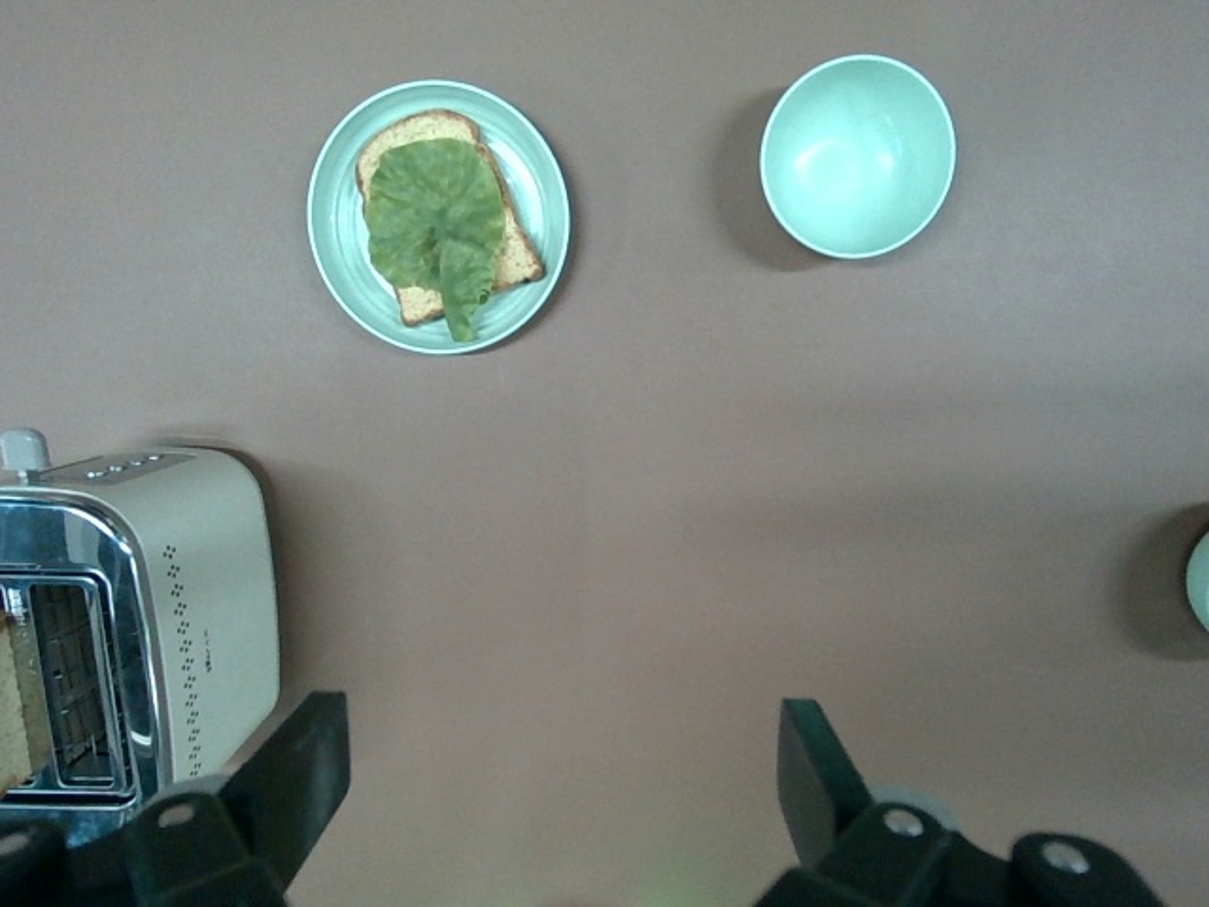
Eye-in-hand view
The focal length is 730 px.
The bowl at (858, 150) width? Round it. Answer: About 5 in.
